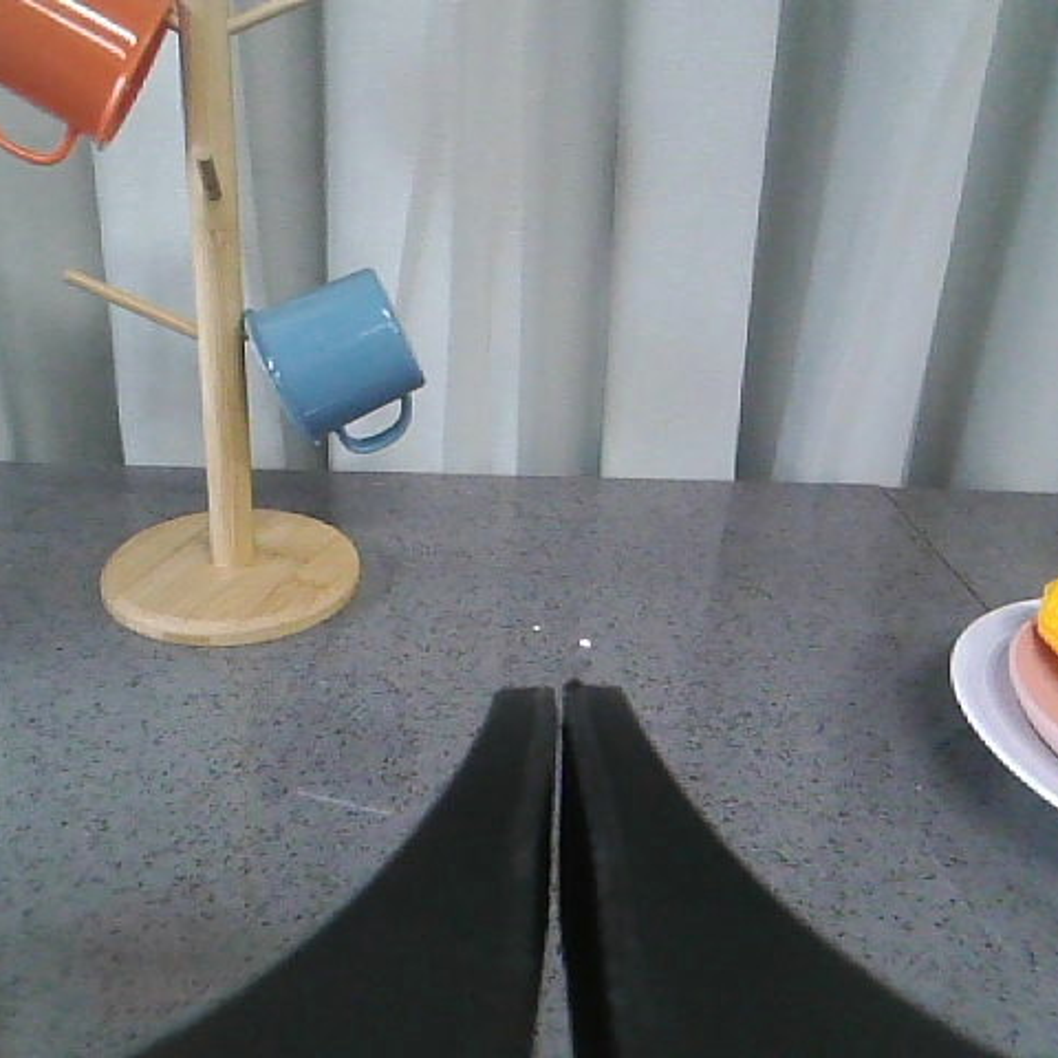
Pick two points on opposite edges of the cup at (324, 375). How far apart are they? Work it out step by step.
Physical size ~ 6.5 cm
Edges: (280, 396), (405, 340)
Size in pixels = sqrt((405 - 280)**2 + (396 - 340)**2) = 137 px
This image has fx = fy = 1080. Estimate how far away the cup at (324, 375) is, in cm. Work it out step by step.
Distance from the camera = focal length * physical size / size in pixels = 1080 * 6.5 / 137 = 51.2 cm
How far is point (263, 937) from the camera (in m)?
0.37
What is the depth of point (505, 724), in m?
0.10
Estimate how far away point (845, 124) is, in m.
0.67
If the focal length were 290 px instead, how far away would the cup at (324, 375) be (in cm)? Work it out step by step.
Distance from the camera = focal length * physical size / size in pixels = 290 * 6.5 / 137 = 13.8 cm
